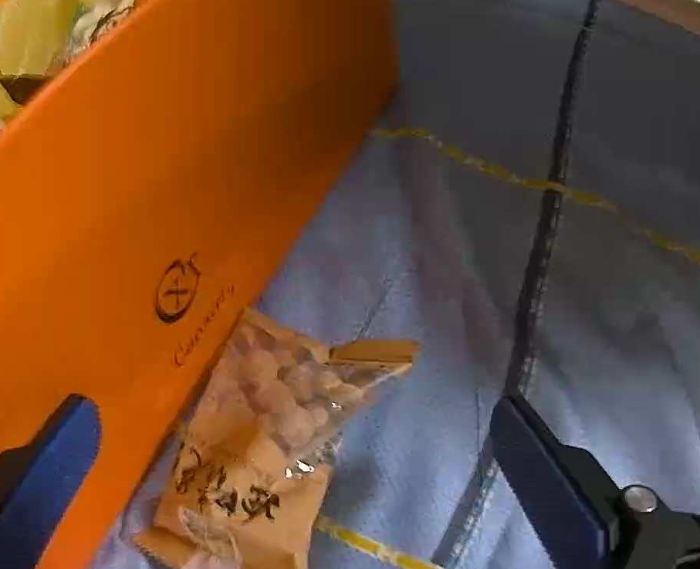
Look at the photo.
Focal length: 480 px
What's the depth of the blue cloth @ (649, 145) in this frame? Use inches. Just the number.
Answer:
6.6
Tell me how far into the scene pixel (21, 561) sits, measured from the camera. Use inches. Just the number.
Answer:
2.3
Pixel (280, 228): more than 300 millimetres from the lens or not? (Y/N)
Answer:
N
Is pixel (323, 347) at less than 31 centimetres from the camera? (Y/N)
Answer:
Y
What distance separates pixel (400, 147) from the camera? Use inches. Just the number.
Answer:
6.9
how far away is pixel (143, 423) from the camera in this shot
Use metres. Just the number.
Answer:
0.118
